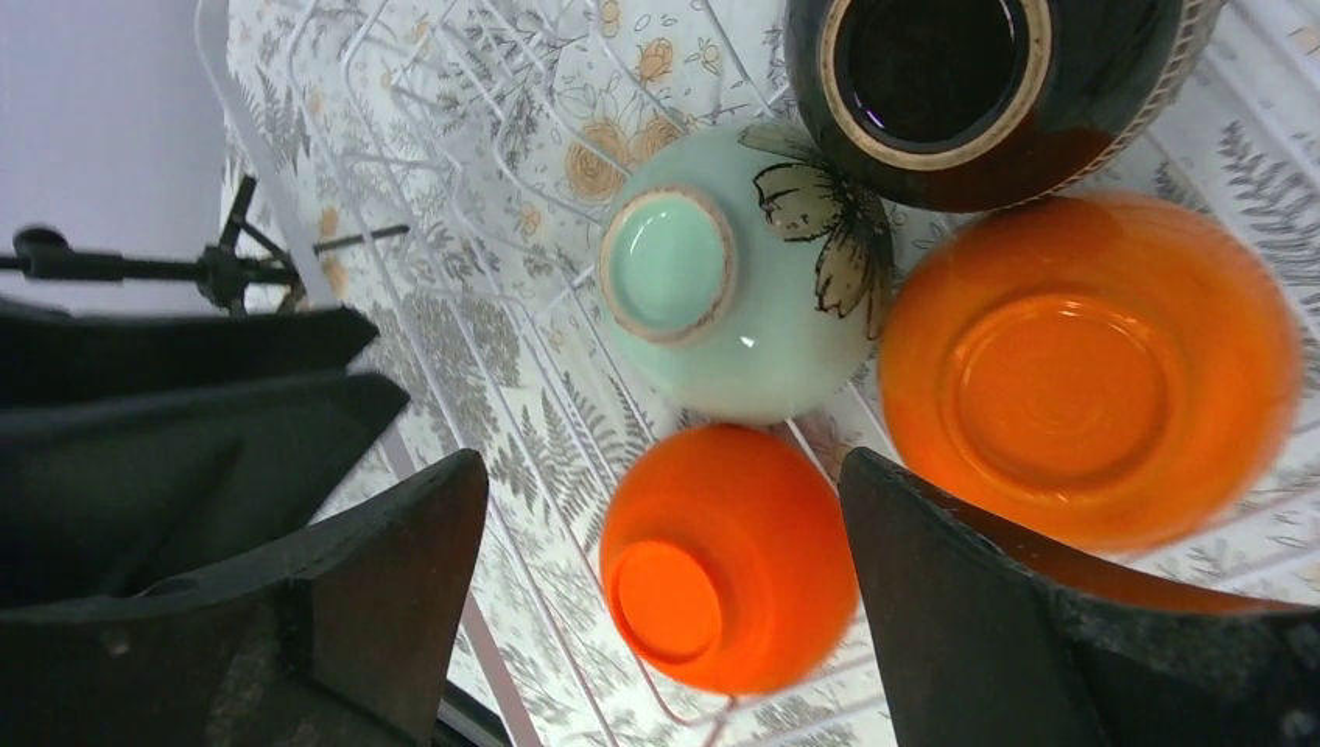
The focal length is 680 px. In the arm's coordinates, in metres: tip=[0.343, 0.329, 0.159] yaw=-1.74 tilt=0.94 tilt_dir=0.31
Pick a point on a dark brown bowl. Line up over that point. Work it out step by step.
Dark brown bowl: at (973, 100)
Where the gripper would land: (866, 401)
Error right in the image ≈ 0.054 m
Error up in the image ≈ 0.084 m
Image right, in the arm's axes = (cos(yaw), sin(yaw)) = (cos(-1.74), sin(-1.74)) = (-0.168, -0.986)
Image up, in the arm's axes = (-sin(yaw), cos(yaw)) = (0.986, -0.168)
Move = error right × image right + error up × image up = 0.054 × (-0.168, -0.986) + 0.084 × (0.986, -0.168) = (0.074, -0.067) m
Goal = tip + move = (0.343, 0.329) + (0.074, -0.067) = (0.417, 0.262) m
Distance to move = √(0.074² + (-0.067)²) = 0.100 m
Lined up before moving (within 0.02 m)? 0.100 ≥ 0.02, so no
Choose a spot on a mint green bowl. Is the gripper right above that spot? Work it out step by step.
Mint green bowl: at (744, 268)
Where the gripper would land: (866, 401)
Error right in the image ≈ -0.015 m
Error up in the image ≈ 0.049 m
Image right, in the arm's axes = (cos(yaw), sin(yaw)) = (cos(-1.74), sin(-1.74)) = (-0.168, -0.986)
Image up, in the arm's axes = (-sin(yaw), cos(yaw)) = (0.986, -0.168)
Move = error right × image right + error up × image up = -0.015 × (-0.168, -0.986) + 0.049 × (0.986, -0.168) = (0.051, 0.007) m
Goal = tip + move = (0.343, 0.329) + (0.051, 0.007) = (0.394, 0.336) m
Distance to move = √(0.051² + 0.007²) = 0.051 m
Lined up (within 0.02 m)? 0.051 ≥ 0.02, so no
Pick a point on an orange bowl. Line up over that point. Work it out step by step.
Orange bowl: at (726, 559)
Where the gripper would land: (866, 401)
Error right in the image ≈ -0.025 m
Error up in the image ≈ -0.049 m
Image right, in the arm's axes = (cos(yaw), sin(yaw)) = (cos(-1.74), sin(-1.74)) = (-0.168, -0.986)
Image up, in the arm's axes = (-sin(yaw), cos(yaw)) = (0.986, -0.168)
Move = error right × image right + error up × image up = -0.025 × (-0.168, -0.986) + (-0.049) × (0.986, -0.168) = (-0.044, 0.033) m
Goal = tip + move = (0.343, 0.329) + (-0.044, 0.033) = (0.299, 0.362) m
Distance to move = √((-0.044)² + 0.033²) = 0.055 m
Lined up before moving (within 0.02 m)? 0.055 ≥ 0.02, so no
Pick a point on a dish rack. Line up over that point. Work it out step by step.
Dish rack: at (455, 117)
Where the gripper would land: (866, 401)
Error right in the image ≈ -0.238 m
Error up in the image ≈ 0.154 m
Image right, in the arm's axes = (cos(yaw), sin(yaw)) = (cos(-1.74), sin(-1.74)) = (-0.168, -0.986)
Image up, in the arm's axes = (-sin(yaw), cos(yaw)) = (0.986, -0.168)
Move = error right × image right + error up × image up = -0.238 × (-0.168, -0.986) + 0.154 × (0.986, -0.168) = (0.192, 0.209) m
Goal = tip + move = (0.343, 0.329) + (0.192, 0.209) = (0.535, 0.538) m
Distance to move = √(0.192² + 0.209²) = 0.284 m
Lined up before moving (within 0.02 m)? 0.284 ≥ 0.02, so no
